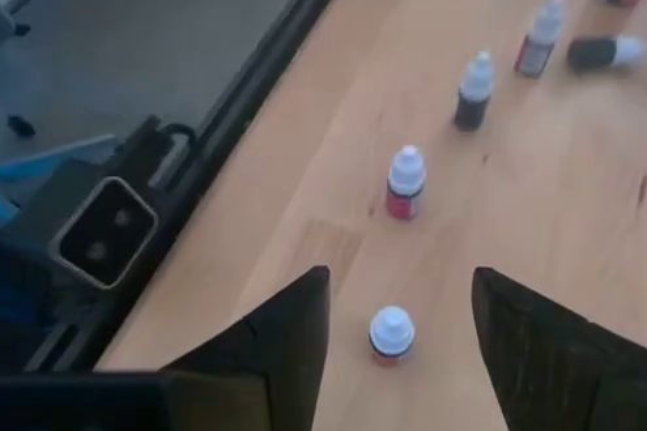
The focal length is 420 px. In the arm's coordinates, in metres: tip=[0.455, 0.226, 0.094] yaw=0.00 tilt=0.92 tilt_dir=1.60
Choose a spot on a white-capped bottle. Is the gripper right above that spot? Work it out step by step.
White-capped bottle: pixel (391, 337)
Where the gripper would land: (395, 377)
Gap right in the picture ≈ -0.003 m
Gap up in the picture ≈ 0.007 m
Picture right, in the arm's axes = (cos(yaw), sin(yaw)) = (cos(0.00), sin(0.00)) = (1.000, 0.000)
Picture up, in the arm's axes = (-sin(yaw), cos(yaw)) = (0.000, 1.000)
Move = gap right × picture right + gap up × picture up = -0.003 × (1.000, 0.000) + 0.007 × (0.000, 1.000) = (-0.003, 0.007) m
Target = tip + move = (0.455, 0.226) + (-0.003, 0.007) = (0.452, 0.233) m
Length of the move = √((-0.003)² + 0.007²) = 0.008 m
Lined up (within 0.02 m)? 0.008 < 0.02, so yes
